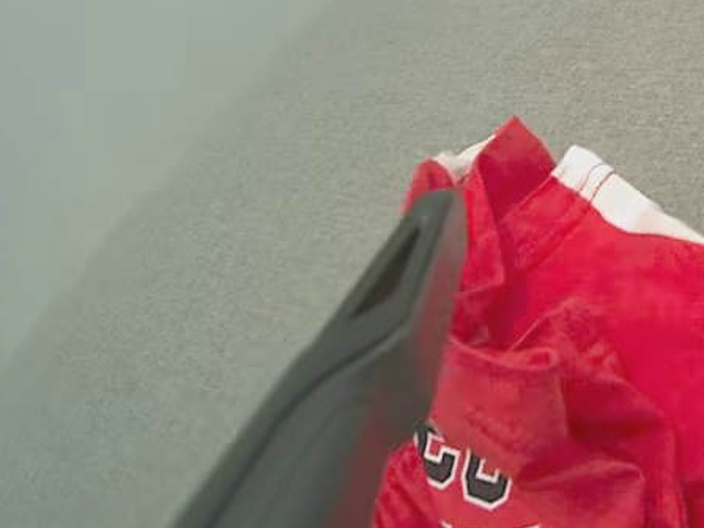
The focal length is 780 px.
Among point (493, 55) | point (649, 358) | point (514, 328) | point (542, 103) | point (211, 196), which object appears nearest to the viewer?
point (649, 358)

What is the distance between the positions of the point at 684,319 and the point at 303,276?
22.8 centimetres

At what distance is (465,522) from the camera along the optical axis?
20.5 centimetres

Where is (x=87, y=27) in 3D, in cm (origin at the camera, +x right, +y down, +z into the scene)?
(-27.4, -25.3, 91.1)

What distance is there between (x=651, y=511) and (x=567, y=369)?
1.45 inches

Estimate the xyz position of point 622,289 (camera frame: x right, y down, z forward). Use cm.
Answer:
(7.1, 0.8, 20.4)

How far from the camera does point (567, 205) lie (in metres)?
0.243

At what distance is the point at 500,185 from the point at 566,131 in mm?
95

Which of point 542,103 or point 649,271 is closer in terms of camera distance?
point 649,271

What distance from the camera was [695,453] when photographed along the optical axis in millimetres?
176

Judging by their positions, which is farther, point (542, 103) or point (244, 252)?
point (244, 252)

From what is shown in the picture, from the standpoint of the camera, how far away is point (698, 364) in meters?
0.182

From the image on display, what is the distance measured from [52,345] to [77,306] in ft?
0.086

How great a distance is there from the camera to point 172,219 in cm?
53.4

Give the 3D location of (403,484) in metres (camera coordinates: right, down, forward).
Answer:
(0.015, 0.059, 0.224)

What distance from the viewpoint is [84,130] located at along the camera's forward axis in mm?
928

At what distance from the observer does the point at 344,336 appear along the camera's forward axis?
0.087 m

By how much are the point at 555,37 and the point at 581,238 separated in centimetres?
19.1

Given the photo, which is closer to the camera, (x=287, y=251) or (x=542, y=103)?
(x=542, y=103)

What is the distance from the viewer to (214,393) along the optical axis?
38.7 centimetres

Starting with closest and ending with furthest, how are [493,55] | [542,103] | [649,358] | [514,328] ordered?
[649,358]
[514,328]
[542,103]
[493,55]

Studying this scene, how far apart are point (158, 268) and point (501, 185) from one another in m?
0.291

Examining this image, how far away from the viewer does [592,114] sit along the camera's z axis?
1.071 ft
